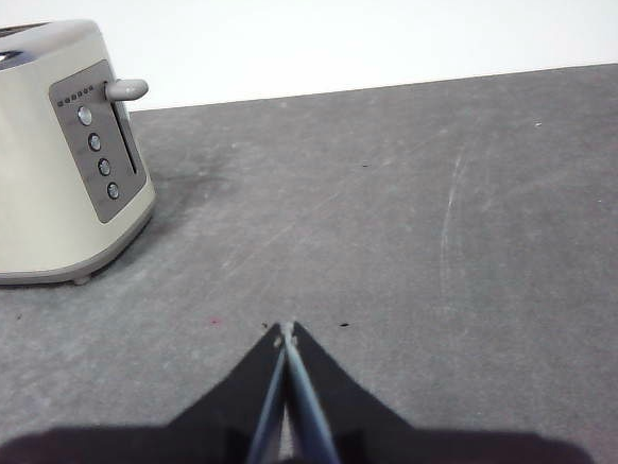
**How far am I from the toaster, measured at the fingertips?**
28.4cm

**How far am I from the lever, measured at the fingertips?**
31.5cm

